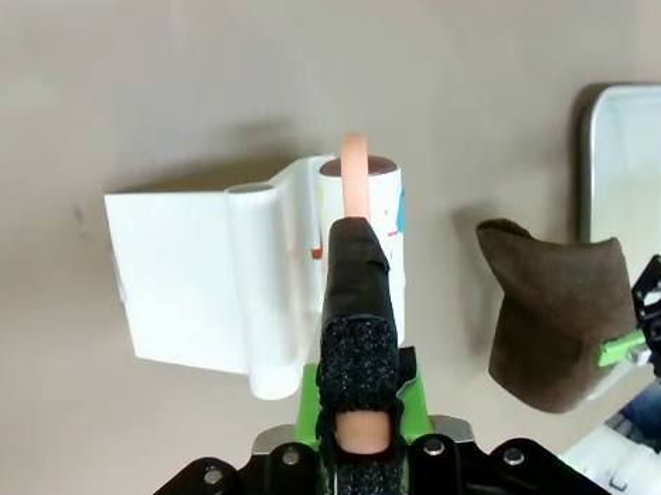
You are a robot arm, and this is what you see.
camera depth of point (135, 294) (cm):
27.8
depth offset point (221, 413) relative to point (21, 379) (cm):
7.4
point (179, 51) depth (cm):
27.2
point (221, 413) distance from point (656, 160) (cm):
58.8
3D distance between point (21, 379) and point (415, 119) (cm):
31.9
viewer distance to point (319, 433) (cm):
11.4
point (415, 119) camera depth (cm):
36.4
